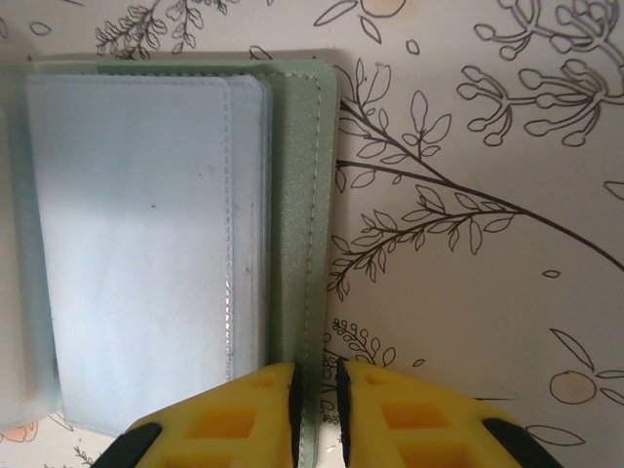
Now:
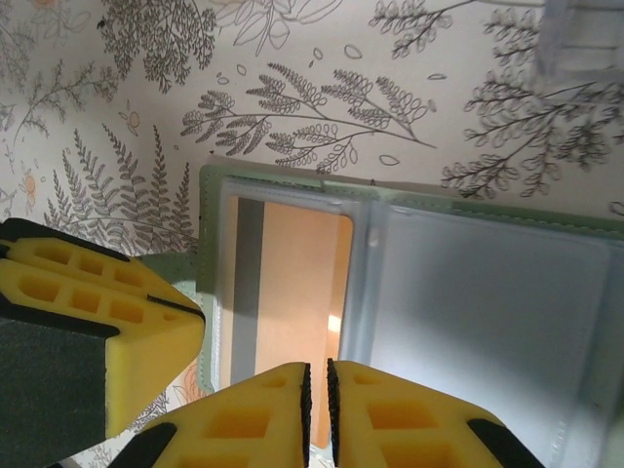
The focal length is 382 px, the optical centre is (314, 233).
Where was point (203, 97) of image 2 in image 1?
out of view
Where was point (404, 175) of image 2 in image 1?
[59, 45]
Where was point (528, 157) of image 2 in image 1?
[171, 4]
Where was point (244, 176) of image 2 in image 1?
out of view
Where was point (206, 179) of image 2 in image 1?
out of view
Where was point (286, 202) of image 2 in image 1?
out of view
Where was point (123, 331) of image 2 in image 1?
out of view
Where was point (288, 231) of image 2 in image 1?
out of view
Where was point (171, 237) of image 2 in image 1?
out of view
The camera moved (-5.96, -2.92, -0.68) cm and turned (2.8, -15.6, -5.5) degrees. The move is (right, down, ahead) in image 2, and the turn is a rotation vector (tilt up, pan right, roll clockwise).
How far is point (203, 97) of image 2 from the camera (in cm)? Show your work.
In image 1: out of view, so can't triangulate
Depth ≈ 15.9 cm
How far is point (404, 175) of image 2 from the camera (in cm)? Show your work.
In image 1: (59, 45)
Lens distortion: small
Without the rotation = (59, 45) rotated by (-2.8, 15.6, 5.5) degrees = (207, 73)
Shift in x = 207 - 404 = -197 px
Pixels from centre = 207 - 314 = -107 px
Depth = (focal length · move right - pixels from centre · move ahead) / shift = (382 · (-5.96) - (-107) · (-0.68)) / (-197) = (-2276.72 - 72.76) / (-197) = -2349.48 / (-197) = 11.9 cm
